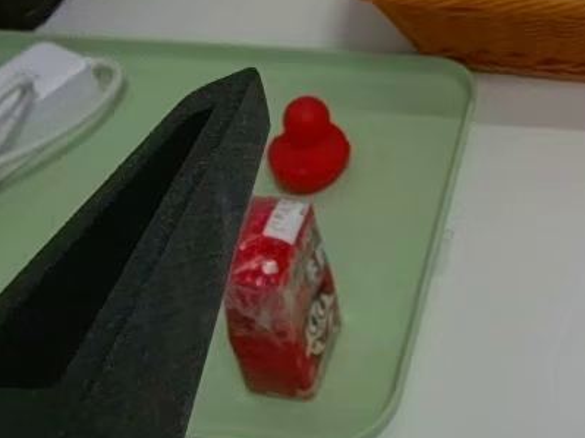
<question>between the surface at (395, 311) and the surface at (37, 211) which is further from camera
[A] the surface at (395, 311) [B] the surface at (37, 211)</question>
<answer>B</answer>
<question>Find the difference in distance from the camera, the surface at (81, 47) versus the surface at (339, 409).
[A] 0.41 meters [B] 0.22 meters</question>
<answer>B</answer>
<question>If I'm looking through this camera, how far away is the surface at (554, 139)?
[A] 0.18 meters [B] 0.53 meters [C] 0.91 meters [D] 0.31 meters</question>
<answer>B</answer>
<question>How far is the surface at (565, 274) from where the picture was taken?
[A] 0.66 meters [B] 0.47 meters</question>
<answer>B</answer>
